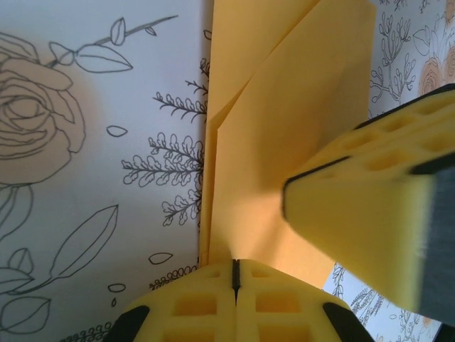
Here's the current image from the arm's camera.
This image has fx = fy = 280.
**Question:** Shift needed to aim at the orange-yellow paper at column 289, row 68, excluding any forward motion?
(1) right 19 mm and up 62 mm
(2) right 19 mm and down 62 mm
**Answer:** 1

**Question:** how much further does the gripper need to advance to be level with the orange-yellow paper
(1) 32 mm
(2) 18 mm
**Answer:** 1

